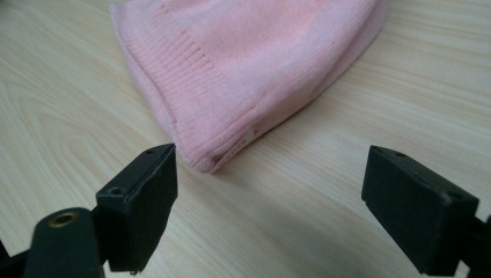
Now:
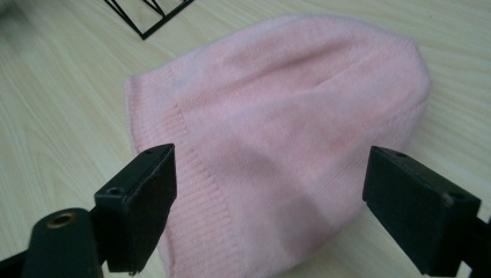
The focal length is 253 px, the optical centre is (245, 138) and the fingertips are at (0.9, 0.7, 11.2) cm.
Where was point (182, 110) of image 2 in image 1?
[169, 9]
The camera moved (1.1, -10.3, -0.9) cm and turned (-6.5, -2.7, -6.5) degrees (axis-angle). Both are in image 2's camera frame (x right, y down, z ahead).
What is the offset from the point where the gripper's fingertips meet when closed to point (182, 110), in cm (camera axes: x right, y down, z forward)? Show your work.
Same point in image 1: (169, 9)
Lens distortion: small
Corrected for the turn = (169, 9) rotated by (6.5, 2.7, 6.5) degrees = (195, -35)
Shift in y = -35 - 110 = -145 px
Pixels from centre = -35 - 138 = -173 px
Depth = (focal length × move down - pixels from centre × move ahead) / shift = (253 × (-10.3) - (-173) × (-0.9)) / (-145) = (-2605.9 - 155.7) / (-145) = -2761.6 / (-145) = 19.0 cm
Right of the camera = (x - centre x) × depth / focal length = (182 - 245) × 19.0 / 253 = -4.7 cm
Down from the camera = (y - centre y) × depth / focal length = (110 - 138) × 19.0 / 253 = -2.1 cm
Offset = (right, down, depth) - fingertips = (-4.7, -2.1, 19.0) - (0.9, 0.7, 11.2) = (-5.6, -2.8, 7.8) cm
Would closing now pinch that exact spot? no
